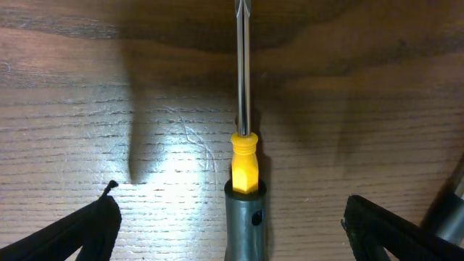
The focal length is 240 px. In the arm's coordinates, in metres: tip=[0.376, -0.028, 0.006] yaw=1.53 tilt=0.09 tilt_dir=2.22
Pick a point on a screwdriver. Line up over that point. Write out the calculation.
Screwdriver: pixel (245, 189)
Where the gripper would land: (229, 212)
Gap right in the picture ≈ 0.007 m
Gap up in the picture ≈ 0.010 m
Picture right, in the arm's axes = (cos(yaw), sin(yaw)) = (cos(1.53), sin(1.53)) = (0.041, 0.999)
Picture up, in the arm's axes = (-sin(yaw), cos(yaw)) = (-0.999, 0.041)
Move = gap right × picture right + gap up × picture up = 0.007 × (0.041, 0.999) + 0.010 × (-0.999, 0.041) = (-0.010, 0.007) m
Target = tip + move = (0.376, -0.028) + (-0.010, 0.007) = (0.366, -0.021) m
Length of the move = √((-0.010)² + 0.007²) = 0.012 m
Lined up before the move (within 0.02 m)? 0.012 < 0.02, so yes
